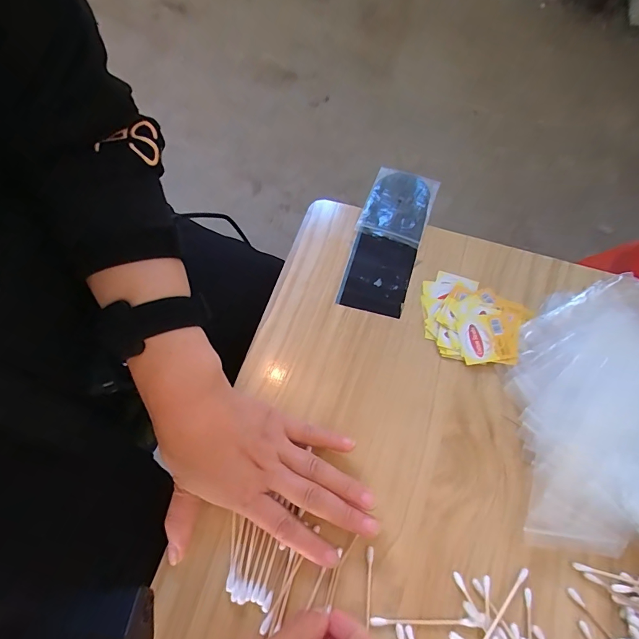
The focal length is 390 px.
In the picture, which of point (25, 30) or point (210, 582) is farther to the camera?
point (210, 582)

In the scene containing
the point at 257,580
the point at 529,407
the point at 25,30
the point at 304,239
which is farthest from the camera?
the point at 304,239

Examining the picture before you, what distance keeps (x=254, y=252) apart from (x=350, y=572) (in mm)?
309

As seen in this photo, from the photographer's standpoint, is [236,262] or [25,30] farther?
[236,262]

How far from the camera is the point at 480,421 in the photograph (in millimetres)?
312

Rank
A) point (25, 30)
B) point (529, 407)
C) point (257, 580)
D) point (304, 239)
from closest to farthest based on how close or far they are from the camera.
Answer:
point (25, 30)
point (257, 580)
point (529, 407)
point (304, 239)

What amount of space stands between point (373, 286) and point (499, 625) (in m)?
0.265

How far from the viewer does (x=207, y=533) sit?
0.281 metres

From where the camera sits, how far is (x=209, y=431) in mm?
256

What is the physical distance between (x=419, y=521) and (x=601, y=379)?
0.565ft

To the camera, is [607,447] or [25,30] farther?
[607,447]

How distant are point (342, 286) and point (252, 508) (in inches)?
7.97

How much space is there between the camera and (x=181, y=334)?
0.253 m

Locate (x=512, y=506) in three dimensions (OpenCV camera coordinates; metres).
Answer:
(0.143, 0.139, 0.289)

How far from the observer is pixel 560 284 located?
1.189 ft

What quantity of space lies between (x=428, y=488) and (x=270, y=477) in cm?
11.9

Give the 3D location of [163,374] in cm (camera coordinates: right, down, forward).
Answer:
(-9.7, 3.5, 24.3)

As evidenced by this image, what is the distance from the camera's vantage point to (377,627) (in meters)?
0.257

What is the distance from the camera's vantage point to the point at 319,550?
0.871 ft

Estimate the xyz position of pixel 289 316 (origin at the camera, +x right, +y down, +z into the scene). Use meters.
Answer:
(-0.027, -0.003, 0.350)

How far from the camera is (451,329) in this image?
343 millimetres

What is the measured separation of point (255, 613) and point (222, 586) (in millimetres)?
28

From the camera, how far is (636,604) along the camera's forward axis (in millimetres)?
258
